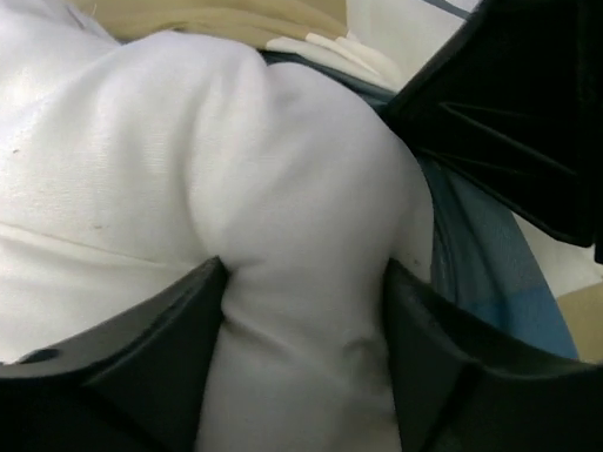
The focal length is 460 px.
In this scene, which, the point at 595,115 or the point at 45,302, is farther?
the point at 45,302

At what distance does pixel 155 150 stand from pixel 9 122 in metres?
0.051

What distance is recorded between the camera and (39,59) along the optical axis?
157mm

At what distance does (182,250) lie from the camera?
0.481 ft

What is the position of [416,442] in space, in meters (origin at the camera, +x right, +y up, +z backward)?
(0.024, -0.045, -0.097)

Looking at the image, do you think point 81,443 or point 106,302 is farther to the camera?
point 106,302

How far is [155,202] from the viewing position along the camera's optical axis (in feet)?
0.469

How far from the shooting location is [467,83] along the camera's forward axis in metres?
0.114

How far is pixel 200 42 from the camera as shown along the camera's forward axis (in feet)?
0.525

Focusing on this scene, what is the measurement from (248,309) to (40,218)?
0.237 feet

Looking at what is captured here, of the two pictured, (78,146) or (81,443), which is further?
(78,146)

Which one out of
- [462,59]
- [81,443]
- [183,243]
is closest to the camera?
[81,443]

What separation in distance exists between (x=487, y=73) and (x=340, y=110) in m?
0.054

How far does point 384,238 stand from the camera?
0.474 feet

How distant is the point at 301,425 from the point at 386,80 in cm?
16.4

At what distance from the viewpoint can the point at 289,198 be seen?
0.136m

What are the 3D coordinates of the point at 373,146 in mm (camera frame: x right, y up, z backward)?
(23, 25, -145)

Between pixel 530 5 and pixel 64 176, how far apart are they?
0.133 metres

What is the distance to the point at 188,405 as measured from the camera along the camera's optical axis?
0.357 ft

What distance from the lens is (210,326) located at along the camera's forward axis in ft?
0.420

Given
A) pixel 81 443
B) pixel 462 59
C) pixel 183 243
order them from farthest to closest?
1. pixel 183 243
2. pixel 462 59
3. pixel 81 443

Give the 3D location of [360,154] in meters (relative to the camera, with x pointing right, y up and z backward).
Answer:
(0.018, 0.022, -0.143)
